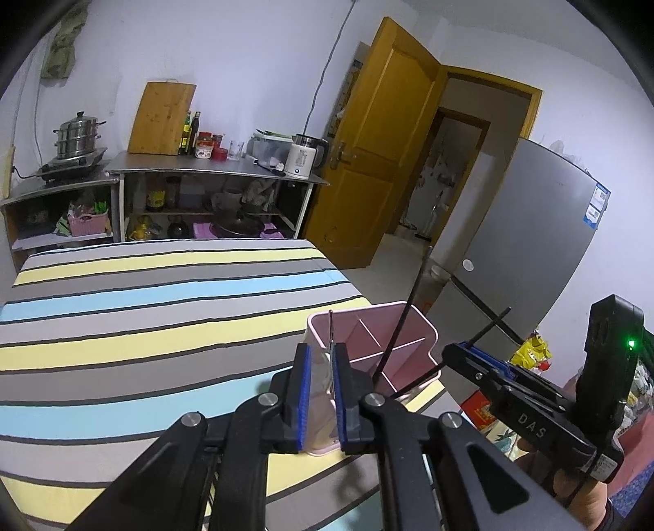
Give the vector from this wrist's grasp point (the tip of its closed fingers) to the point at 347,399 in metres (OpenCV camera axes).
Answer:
(0.009, 0.007, -0.046)

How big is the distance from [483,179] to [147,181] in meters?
3.186

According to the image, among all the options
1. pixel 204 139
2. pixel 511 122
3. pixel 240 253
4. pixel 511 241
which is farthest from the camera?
pixel 511 122

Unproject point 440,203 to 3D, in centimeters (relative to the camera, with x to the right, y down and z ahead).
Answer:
(181.6, -127.3, 350.2)

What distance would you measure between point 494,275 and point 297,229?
1.154 metres

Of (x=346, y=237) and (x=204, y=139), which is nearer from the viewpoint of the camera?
(x=204, y=139)

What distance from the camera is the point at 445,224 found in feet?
9.427

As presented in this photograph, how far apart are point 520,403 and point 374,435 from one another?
0.155 meters

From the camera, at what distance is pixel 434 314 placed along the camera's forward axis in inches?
49.01

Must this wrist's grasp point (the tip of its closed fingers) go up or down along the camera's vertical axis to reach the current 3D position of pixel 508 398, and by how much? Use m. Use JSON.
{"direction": "down", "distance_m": 0.056}

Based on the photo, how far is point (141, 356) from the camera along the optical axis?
26.5cm

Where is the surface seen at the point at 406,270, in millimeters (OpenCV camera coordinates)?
(843, -145, 2497)

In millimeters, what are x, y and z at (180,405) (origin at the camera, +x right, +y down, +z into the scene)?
(-171, 145, 239)

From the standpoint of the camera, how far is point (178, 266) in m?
0.438

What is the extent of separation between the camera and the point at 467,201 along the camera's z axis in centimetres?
255.6

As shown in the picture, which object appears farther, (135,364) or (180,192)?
(180,192)

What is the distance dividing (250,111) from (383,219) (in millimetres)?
1346

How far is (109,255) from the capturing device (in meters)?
0.381

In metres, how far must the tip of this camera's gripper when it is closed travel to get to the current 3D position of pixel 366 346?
0.151

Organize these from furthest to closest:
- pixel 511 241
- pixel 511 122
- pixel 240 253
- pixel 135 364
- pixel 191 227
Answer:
pixel 511 122
pixel 191 227
pixel 511 241
pixel 240 253
pixel 135 364

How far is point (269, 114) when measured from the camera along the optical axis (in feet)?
4.463

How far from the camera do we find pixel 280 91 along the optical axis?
1.279 m

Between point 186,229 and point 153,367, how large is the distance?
138.4cm

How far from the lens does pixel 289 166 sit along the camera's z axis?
1.283 meters

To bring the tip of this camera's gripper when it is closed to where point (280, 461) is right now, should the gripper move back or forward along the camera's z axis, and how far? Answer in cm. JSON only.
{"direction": "forward", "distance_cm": 9.8}

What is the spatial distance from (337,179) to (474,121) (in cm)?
237.2
